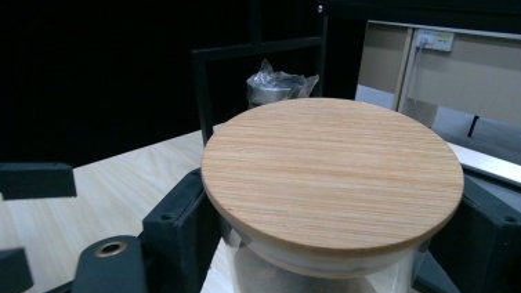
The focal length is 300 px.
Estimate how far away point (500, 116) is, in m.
1.386
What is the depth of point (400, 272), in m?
0.064
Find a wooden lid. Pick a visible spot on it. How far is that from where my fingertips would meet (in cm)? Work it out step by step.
Where the fingertips would meet: at (316, 180), depth ≈ 11.2 cm
Wooden lid: at (335, 178), depth ≈ 6.9 cm
Ahead = object depth − fingertip depth = 6.9 − 11.2 = -4.3 cm
Right of the fingertips ≈ 0.1 cm
Down from the fingertips ≈ -0.3 cm
Straight-line distance = √(ahead² + right² + down²) = √((-4.3)² + 0.1² + (-0.3)²) = 4.3 cm
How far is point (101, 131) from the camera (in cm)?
77.2
